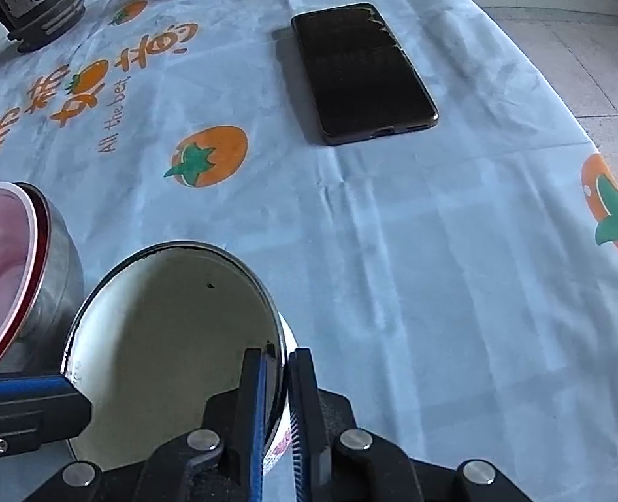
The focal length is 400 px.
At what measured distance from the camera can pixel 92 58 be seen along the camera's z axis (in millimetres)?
373

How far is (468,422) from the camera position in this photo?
0.154 m

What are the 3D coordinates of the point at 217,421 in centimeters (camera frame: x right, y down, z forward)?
(-2.1, 4.1, 8.8)

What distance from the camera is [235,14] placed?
0.352 m

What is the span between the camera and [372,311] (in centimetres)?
18.6

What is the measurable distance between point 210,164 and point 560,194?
21.7 centimetres

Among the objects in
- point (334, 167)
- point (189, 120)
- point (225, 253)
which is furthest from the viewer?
point (189, 120)

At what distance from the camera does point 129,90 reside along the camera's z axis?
314 millimetres

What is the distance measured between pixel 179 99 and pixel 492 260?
0.254 metres

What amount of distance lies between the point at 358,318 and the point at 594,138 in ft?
5.090

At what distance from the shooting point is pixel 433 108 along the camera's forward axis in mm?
235

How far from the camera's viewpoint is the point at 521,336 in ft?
0.550

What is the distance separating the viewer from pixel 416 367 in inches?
6.69

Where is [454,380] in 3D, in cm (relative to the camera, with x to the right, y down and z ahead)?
(6.6, 5.7, 16.5)

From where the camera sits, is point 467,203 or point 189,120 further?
point 189,120

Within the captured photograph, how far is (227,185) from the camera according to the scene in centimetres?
23.7

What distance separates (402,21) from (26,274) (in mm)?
332

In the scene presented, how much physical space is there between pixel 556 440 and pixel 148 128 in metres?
0.326

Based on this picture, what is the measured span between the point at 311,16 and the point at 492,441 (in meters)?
0.337

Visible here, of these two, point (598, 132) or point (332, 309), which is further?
point (598, 132)

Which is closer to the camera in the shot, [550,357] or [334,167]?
[550,357]

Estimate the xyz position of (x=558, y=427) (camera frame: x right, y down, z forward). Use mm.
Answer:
(115, 78, 144)

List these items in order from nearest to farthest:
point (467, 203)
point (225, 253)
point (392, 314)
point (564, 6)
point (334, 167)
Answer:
point (225, 253), point (392, 314), point (467, 203), point (334, 167), point (564, 6)
